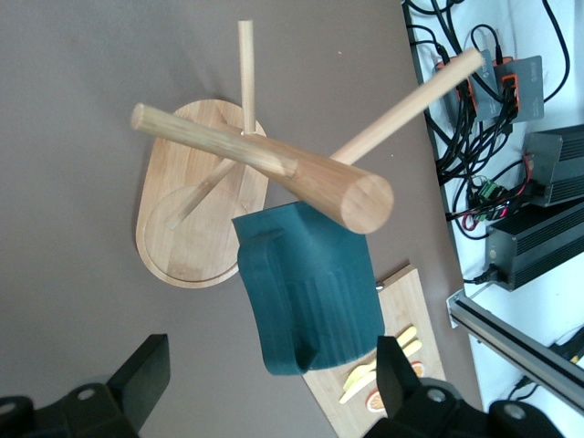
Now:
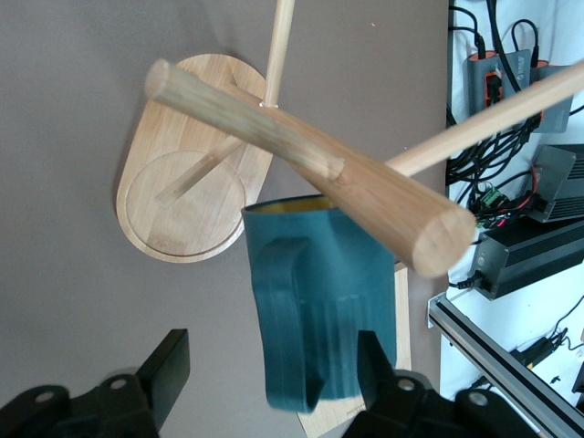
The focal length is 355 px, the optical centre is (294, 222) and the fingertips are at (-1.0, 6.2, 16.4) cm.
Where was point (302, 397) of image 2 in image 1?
[293, 360]
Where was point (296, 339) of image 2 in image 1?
[281, 310]
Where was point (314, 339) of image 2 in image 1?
[302, 315]
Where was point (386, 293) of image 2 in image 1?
[359, 270]
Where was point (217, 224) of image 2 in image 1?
[227, 247]
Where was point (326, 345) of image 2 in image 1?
[313, 318]
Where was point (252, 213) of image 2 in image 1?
[238, 218]
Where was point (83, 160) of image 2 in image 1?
[104, 206]
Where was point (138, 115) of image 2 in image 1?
[146, 161]
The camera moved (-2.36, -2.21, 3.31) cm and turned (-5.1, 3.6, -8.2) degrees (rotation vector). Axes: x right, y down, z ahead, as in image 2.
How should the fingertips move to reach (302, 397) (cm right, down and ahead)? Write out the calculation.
Match in image 1: (293, 360)
Lens distortion: small
Without the rotation = (293, 360) rotated by (5.1, -3.6, 8.2) degrees = (254, 322)
Parallax in y = 322 − 397 = -75 px
Pixels from centre = 322 − 222 = 100 px
Depth = (focal length × move down − pixels from centre × move ahead) ÷ parallax = (355 × (-2.21) − 100 × 3.31) ÷ (-75) = (-784.55 − 331) ÷ (-75) = -1115.55 ÷ (-75) = 14.9 cm
Right of the camera = (x − centre x) × depth ÷ focal length = (302 − 294) × 14.9 ÷ 355 = 0.3 cm
Down from the camera = (y − centre y) × depth ÷ focal length = (397 − 222) × 14.9 ÷ 355 = 7.3 cm
From the fingertips = (right, down, depth) − fingertips = (0.3, 7.3, 14.9) − (-1.0, 6.2, 16.4) = (1.3, 1.1, -1.5) cm
Between the fingers? maybe
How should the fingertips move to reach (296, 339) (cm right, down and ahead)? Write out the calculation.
Match in image 1: (281, 310)
Lens distortion: small
Without the rotation = (281, 310) rotated by (5.1, -3.6, 8.2) degrees = (249, 273)
Parallax in y = 273 − 339 = -66 px
Pixels from centre = 273 − 222 = 51 px
Depth = (focal length × move down − pixels from centre × move ahead) ÷ parallax = (355 × (-2.21) − 51 × 3.31) ÷ (-66) = (-784.55 − 168.81) ÷ (-66) = -953.36 ÷ (-66) = 14.4 cm
Right of the camera = (x − centre x) × depth ÷ focal length = (296 − 294) × 14.4 ÷ 355 = 0.1 cm
Down from the camera = (y − centre y) × depth ÷ focal length = (339 − 222) × 14.4 ÷ 355 = 4.7 cm
From the fingertips = (right, down, depth) − fingertips = (0.1, 4.7, 14.4) − (-1.0, 6.2, 16.4) = (1.1, -1.5, -2.0) cm
Between the fingers? maybe
